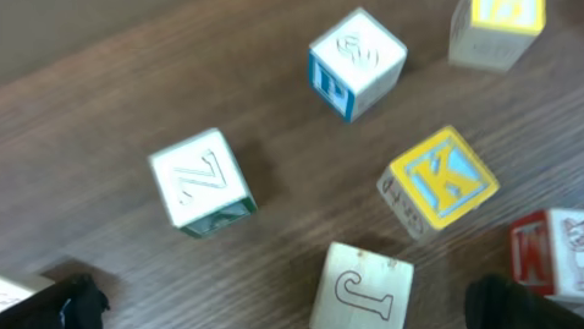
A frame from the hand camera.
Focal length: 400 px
### Which is closer to the camera if you compare pixel 343,66 and pixel 53,15?
Closer: pixel 343,66

### What distance is pixel 260,51 from the camera at? Roughly is fine.
The camera is 21 centimetres from pixel 260,51.

### Using depth, how far is pixel 167,10 from pixel 260,51? Roughly is fine.
roughly 6 centimetres

### If you stretched a string from pixel 439,246 straight to pixel 53,15, how long would it be? Roughly is fine.
Estimated: 23 centimetres.

### Pixel 529,107 is how far from the camera? Roughly is fine.
Somewhere near 19 centimetres.

### Which is the more faraway one, pixel 167,10 or pixel 555,188?
Pixel 167,10 is the more distant one.

